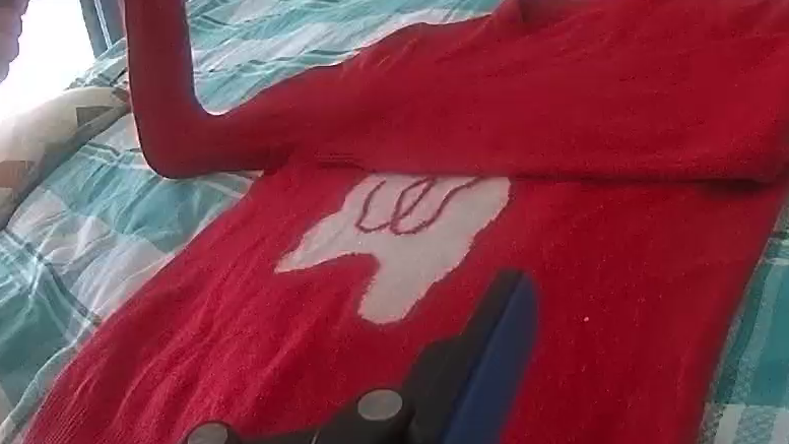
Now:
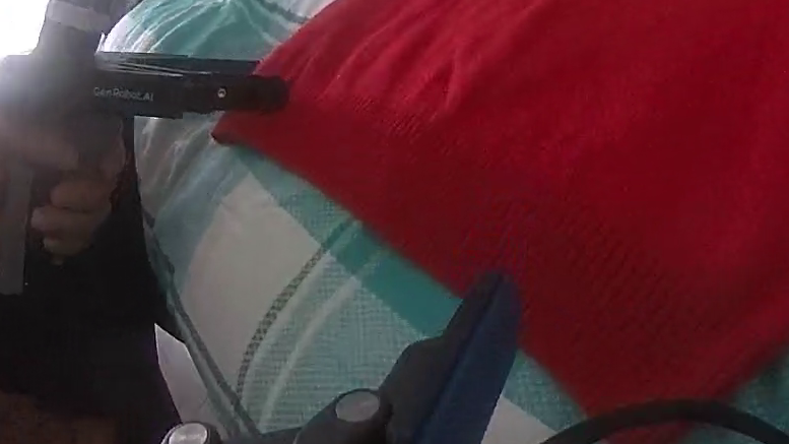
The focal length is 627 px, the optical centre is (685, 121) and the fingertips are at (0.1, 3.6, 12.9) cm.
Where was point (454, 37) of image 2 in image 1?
[212, 387]
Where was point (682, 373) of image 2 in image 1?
out of view
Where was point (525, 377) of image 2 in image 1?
out of view
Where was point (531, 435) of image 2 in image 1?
out of view
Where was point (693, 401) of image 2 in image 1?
out of view
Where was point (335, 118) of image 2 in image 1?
out of view
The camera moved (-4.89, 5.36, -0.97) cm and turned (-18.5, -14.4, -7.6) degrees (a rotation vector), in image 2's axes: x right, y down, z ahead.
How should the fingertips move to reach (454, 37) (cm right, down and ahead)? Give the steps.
Same point in image 1: (212, 387)
Lens distortion: too large to triangulate
Depth by eye ≈ 27.2 cm
Right of the camera ≈ -10.6 cm
Down from the camera ≈ -3.9 cm
Offset = (right, down, depth) - fingertips = (-10.6, -3.9, 27.2) - (0.1, 3.6, 12.9) = (-10.7, -7.5, 14.3) cm
Between the fingers? no
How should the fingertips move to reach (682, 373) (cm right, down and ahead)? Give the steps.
Same point in image 1: out of view, so can't triangulate
Depth by eye ≈ 15.0 cm
Right of the camera ≈ -0.1 cm
Down from the camera ≈ 6.4 cm
Offset = (right, down, depth) - fingertips = (-0.1, 6.4, 15.0) - (0.1, 3.6, 12.9) = (-0.2, 2.8, 2.1) cm
Between the fingers? no
